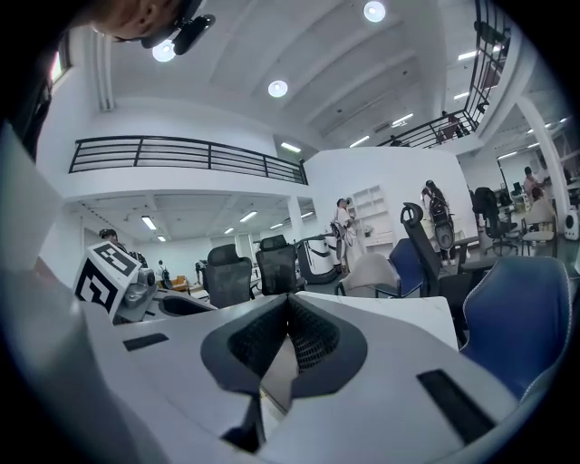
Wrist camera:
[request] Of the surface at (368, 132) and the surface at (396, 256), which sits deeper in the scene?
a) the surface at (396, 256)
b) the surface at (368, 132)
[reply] b)
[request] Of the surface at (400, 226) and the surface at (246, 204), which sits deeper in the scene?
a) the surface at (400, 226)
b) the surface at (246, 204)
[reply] b)
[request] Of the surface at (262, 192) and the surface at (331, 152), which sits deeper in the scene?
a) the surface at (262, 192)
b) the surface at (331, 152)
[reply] b)
